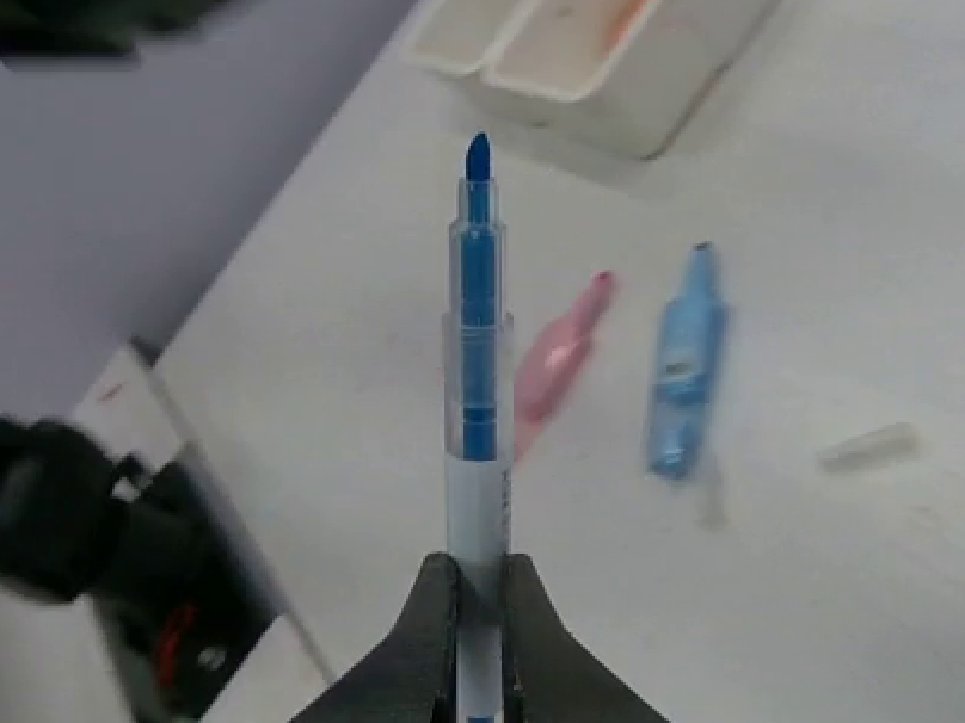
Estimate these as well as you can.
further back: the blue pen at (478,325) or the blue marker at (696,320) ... the blue marker
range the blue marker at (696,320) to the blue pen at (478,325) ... 11.1 inches
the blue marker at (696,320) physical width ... 1.0 inches
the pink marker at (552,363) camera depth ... 17.5 inches
